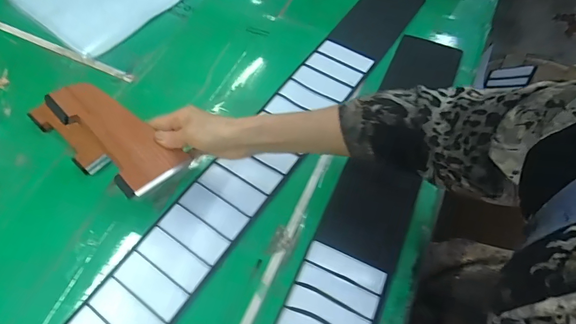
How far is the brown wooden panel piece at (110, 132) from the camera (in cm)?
40.4
